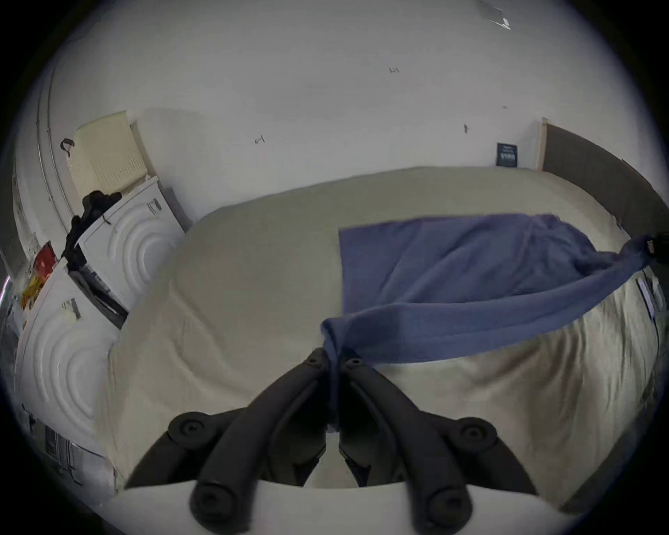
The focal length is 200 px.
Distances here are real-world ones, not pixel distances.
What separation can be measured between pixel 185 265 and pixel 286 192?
1.684 feet

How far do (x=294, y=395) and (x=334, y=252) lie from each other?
1.147ft

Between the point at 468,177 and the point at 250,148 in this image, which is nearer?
the point at 468,177

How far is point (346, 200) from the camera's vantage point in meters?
0.604

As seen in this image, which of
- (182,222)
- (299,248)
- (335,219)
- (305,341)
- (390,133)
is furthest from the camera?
(182,222)

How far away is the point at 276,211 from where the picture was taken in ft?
2.154

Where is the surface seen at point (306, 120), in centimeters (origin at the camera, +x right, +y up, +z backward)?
(-12.1, 63.1, -68.6)

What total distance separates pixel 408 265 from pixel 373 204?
286 mm

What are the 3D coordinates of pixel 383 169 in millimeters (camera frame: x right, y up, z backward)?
(225, 465, -834)

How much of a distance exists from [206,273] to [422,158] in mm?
985

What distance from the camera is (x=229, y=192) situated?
0.898m

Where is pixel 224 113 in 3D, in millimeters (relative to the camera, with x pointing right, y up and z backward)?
(-502, 705, -624)

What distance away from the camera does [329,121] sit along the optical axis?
69.1 cm

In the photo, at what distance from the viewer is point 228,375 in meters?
0.246

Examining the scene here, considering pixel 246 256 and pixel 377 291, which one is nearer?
pixel 377 291

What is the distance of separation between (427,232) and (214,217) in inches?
34.98

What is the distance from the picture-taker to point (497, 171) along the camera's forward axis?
63.8cm

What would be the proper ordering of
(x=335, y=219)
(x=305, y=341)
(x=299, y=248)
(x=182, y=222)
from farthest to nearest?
(x=182, y=222) → (x=335, y=219) → (x=299, y=248) → (x=305, y=341)

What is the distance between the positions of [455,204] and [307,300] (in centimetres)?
46.7

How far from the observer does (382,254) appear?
348 mm

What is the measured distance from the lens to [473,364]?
19.1 centimetres

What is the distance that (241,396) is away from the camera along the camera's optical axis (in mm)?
219

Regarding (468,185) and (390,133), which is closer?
(468,185)
